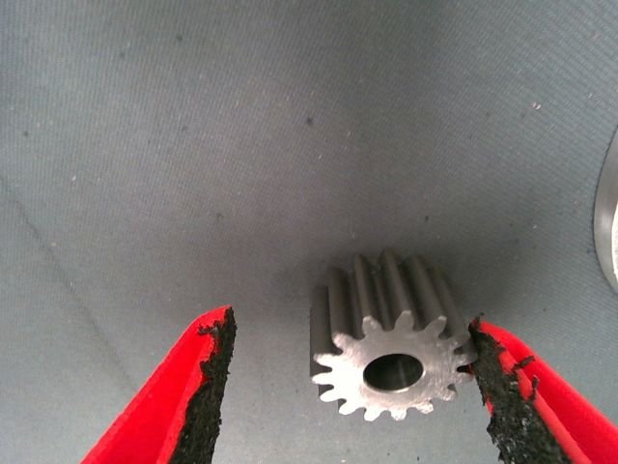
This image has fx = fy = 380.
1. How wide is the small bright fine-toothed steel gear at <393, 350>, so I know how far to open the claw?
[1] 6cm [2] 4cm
2
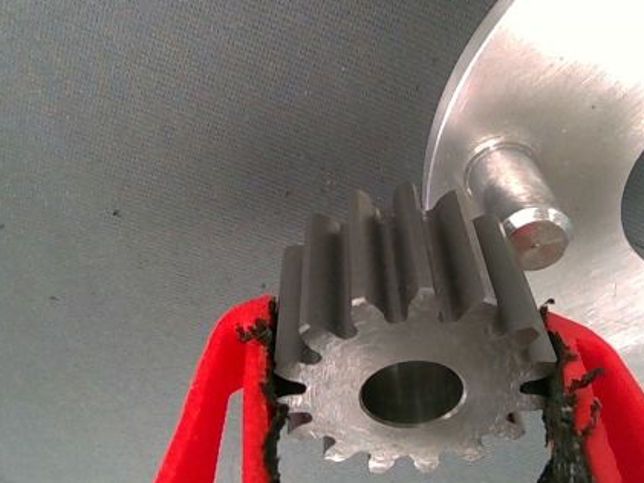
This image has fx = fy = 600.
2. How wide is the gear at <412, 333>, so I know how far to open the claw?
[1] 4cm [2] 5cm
1
